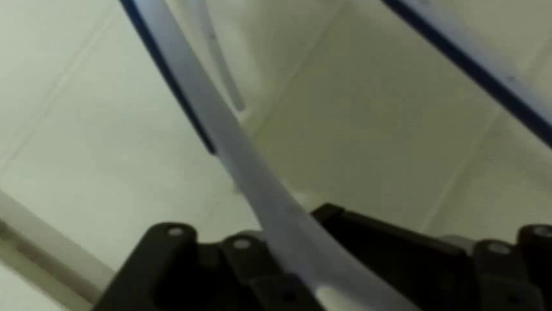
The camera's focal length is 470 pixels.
Could you check which is nearer to the camera, point (90,69) or point (199,261)?
Answer:
point (199,261)
How much distance separates the camera from point (374,157), in cm? Roughly is fine.
Answer:
21 centimetres
Determine whether point (126,306) or point (77,72) is closer to the camera.
Answer:
point (126,306)
50 centimetres — is point (321,48) closer than that to the camera?
Answer:
yes
How far apart are point (199,261) and point (321,48) in real space, point to point, in cm? Roughly is fine.
Answer:
13 centimetres
Does point (30,17) fall at a range of less than 30 centimetres from the camera?
Answer:
yes
